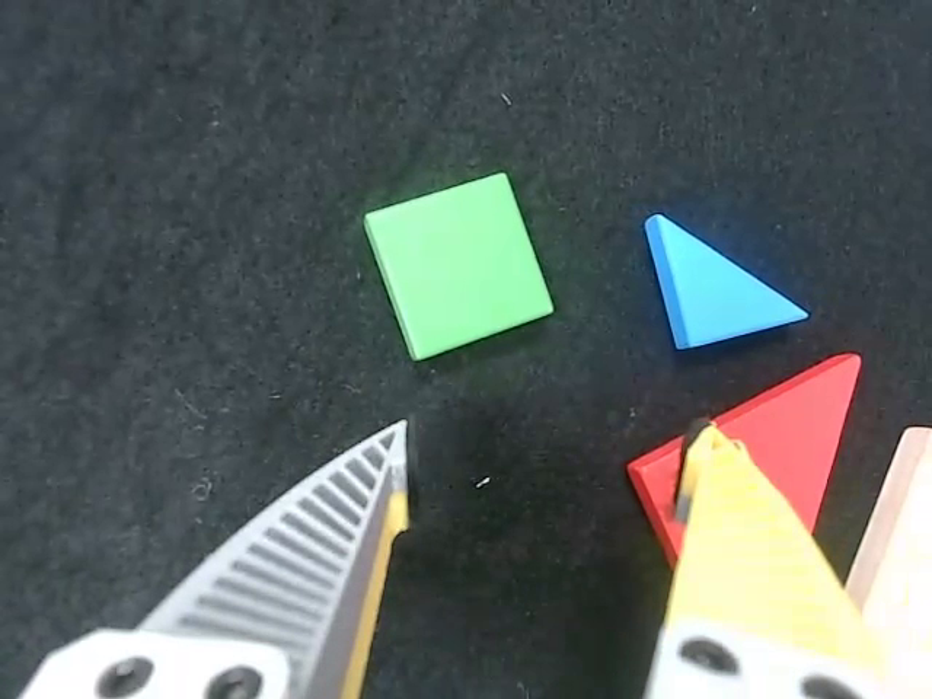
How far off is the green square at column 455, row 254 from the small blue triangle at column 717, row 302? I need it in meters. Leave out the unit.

0.067

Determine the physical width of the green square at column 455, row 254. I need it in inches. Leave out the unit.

1.4

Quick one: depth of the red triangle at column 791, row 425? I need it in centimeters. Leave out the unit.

16.3

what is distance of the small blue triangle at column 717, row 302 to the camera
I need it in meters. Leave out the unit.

0.164

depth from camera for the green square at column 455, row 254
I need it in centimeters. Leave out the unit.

15.2

